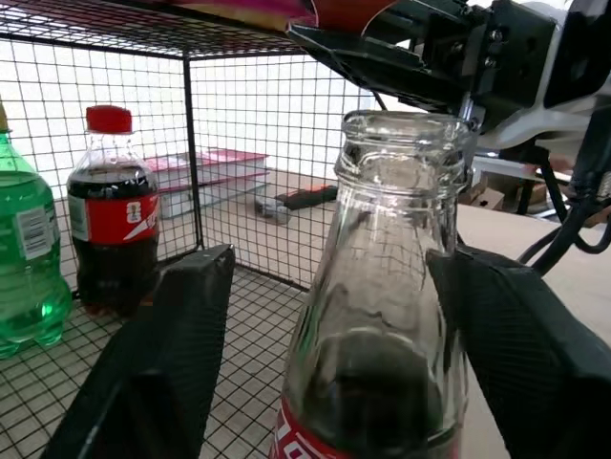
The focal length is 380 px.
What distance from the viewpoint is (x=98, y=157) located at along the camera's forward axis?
263 mm

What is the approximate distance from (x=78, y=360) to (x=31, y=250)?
0.081 metres

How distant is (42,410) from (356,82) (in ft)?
0.815

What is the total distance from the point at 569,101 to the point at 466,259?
84mm

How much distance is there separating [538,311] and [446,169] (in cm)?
3.5

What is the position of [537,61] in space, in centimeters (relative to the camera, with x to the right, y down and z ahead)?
(8.9, -6.5, 14.3)

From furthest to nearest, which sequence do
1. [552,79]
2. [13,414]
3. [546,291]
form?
[13,414], [552,79], [546,291]

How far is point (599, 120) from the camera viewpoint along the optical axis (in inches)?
4.93

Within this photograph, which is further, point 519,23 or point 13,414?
point 13,414

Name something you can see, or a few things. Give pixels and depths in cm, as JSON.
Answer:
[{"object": "dark soda bottle", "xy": [114, 215], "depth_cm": 27.6}]

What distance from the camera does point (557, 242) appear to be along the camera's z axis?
137 mm

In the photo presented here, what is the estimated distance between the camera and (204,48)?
0.992 ft

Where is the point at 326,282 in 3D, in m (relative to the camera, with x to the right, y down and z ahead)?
(0.006, 0.014, 0.098)

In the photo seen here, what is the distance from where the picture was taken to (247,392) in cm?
23.7

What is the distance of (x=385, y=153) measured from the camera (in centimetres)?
8.5

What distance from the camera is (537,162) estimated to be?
19.1cm

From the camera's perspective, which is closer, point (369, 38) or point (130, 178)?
point (369, 38)

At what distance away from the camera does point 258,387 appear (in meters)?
0.241
